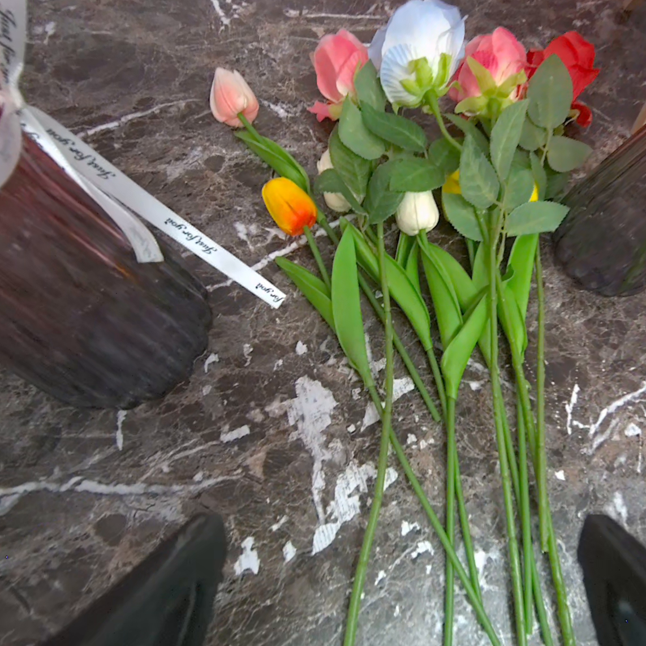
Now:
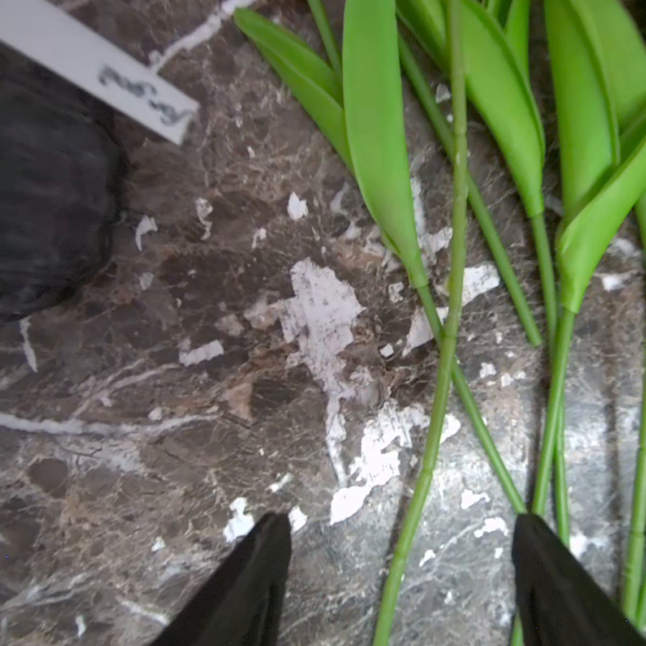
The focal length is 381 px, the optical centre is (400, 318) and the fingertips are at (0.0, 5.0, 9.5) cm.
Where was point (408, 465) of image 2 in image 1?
[365, 505]
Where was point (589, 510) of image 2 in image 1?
[483, 531]
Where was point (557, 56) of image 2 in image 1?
[430, 281]
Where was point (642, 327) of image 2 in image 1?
[495, 410]
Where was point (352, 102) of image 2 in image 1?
[335, 296]
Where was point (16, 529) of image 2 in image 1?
[72, 575]
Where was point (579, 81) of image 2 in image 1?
[439, 290]
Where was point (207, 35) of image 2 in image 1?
[260, 267]
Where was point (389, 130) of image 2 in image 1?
[353, 307]
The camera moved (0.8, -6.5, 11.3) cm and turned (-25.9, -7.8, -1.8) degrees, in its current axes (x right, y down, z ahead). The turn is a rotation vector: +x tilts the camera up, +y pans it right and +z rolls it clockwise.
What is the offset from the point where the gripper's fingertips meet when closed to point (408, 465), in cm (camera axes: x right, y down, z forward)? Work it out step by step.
Match in image 1: (365, 505)
Lens distortion: small
Corrected for the turn = (365, 505) rotated by (25.9, 7.8, 1.8) degrees = (416, 319)
Shift in y = 319 − 465 = -146 px
Pixels from centre = 319 − 318 = 1 px
Depth = (focal length × move down − pixels from centre × move ahead) ÷ shift = (381 × (-6.5) − 1 × 11.3) ÷ (-146) = (-2476.5 − 11.3) ÷ (-146) = -2487.8 ÷ (-146) = 17.0 cm
Right of the camera ≈ 0.3 cm
Down from the camera ≈ 6.2 cm
Offset = (right, down, depth) − fingertips = (0.3, 6.2, 17.0) − (0.0, 5.0, 9.5) = (0.3, 1.2, 7.5) cm
Between the fingers? no
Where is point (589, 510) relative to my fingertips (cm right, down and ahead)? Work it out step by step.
Match in image 1: (483, 531)
Lens distortion: small
Corrected for the turn = (483, 531) rotated by (25.9, 7.8, 1.8) degrees = (522, 346)
Shift in y = 346 − 510 = -164 px
Pixels from centre = 346 − 318 = 28 px
Depth = (focal length × move down − pixels from centre × move ahead) ÷ shift = (381 × (-6.5) − 28 × 11.3) ÷ (-164) = (-2476.5 − 316.4) ÷ (-164) = -2792.9 ÷ (-164) = 17.0 cm
Right of the camera ≈ 8.5 cm
Down from the camera ≈ 8.1 cm
Offset = (right, down, depth) − fingertips = (8.5, 8.1, 17.0) − (0.0, 5.0, 9.5) = (8.5, 3.1, 7.5) cm
Between the fingers? no
